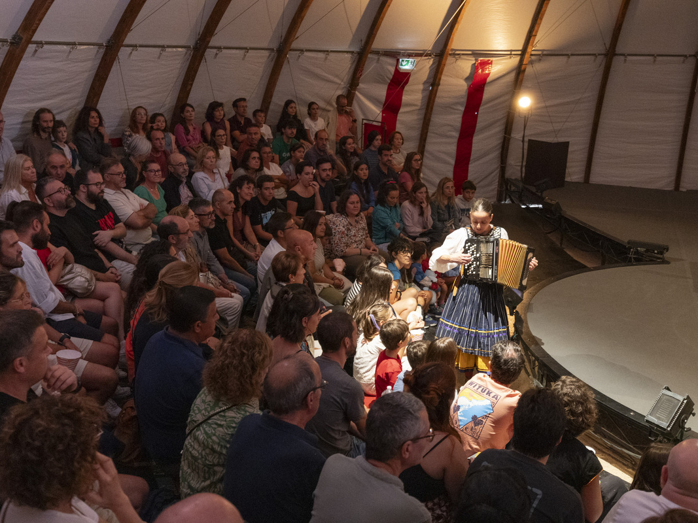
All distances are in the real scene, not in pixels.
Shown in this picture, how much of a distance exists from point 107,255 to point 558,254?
21.5ft

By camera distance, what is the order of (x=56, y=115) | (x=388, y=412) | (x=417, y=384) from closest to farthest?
(x=388, y=412) → (x=417, y=384) → (x=56, y=115)

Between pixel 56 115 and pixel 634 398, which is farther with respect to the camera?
pixel 56 115

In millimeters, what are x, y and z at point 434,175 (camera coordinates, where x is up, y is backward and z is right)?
(1684, -11858, 1667)

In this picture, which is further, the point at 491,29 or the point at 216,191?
the point at 491,29

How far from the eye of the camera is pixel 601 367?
15.6 feet

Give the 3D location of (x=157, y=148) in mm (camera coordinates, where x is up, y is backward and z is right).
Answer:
(1309, -7112, -2214)

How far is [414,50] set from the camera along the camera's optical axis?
1084cm

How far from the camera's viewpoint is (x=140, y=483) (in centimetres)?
285

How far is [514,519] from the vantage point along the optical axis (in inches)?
66.2

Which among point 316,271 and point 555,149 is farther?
point 555,149

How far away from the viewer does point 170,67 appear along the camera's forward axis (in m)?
8.37

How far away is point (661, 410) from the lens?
3.59 m

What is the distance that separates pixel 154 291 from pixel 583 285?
16.4 ft

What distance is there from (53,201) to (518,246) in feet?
11.7

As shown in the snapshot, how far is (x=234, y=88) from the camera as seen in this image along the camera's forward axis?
366 inches

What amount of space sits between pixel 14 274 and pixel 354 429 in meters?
2.12

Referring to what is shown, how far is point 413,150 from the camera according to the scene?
1173cm

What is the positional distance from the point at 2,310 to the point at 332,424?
153cm

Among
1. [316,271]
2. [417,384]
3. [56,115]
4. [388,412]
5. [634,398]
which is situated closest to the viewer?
[388,412]

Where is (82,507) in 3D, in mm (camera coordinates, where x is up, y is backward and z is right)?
(-742, -1854, -802)

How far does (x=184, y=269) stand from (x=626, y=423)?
3.00 metres

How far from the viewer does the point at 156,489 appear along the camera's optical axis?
2.92 m
